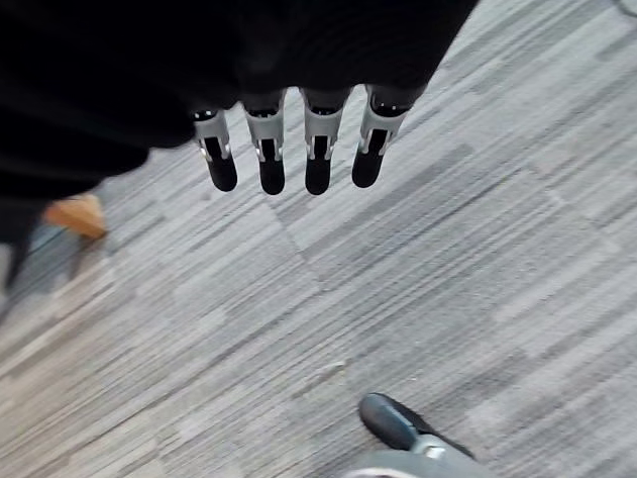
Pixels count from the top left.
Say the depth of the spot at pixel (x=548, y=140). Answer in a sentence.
The depth of the spot at pixel (x=548, y=140) is 0.643 meters.
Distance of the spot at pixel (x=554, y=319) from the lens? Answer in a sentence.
The spot at pixel (x=554, y=319) lies at roughly 0.533 meters from the camera.
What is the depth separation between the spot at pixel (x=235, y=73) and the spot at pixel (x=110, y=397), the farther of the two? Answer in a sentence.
Along the optical axis, the spot at pixel (x=110, y=397) lies beyond the spot at pixel (x=235, y=73) by 0.599 meters.
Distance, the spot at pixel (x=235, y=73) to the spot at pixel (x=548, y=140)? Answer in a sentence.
The direct distance between the spot at pixel (x=235, y=73) and the spot at pixel (x=548, y=140) works out to 0.748 meters.
